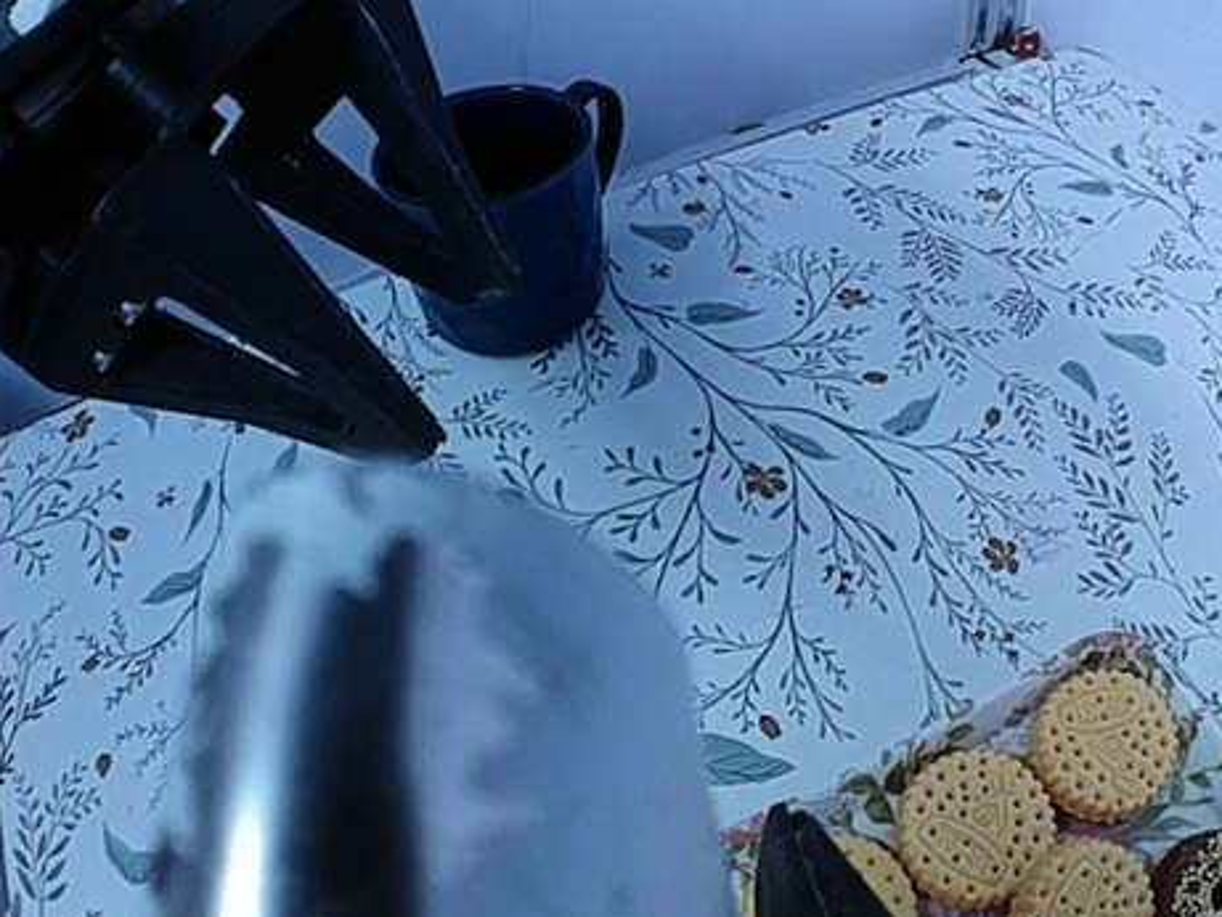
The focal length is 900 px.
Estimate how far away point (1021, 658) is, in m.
0.264
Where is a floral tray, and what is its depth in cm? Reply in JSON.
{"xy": [1218, 788], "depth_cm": 21.3}
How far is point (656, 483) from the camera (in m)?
0.330
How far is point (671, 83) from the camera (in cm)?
50.9
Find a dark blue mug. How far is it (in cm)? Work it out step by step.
Pixel: (534, 125)
Edge pixels: (500, 356), (537, 89)
Size in the image = sqrt((537 - 500)^2 + (356 - 89)^2) = 270 px
Actual size: about 11.5 cm
Depth = focal length * actual size / size in the image = 900 * 11.5 / 270 = 38.3 cm
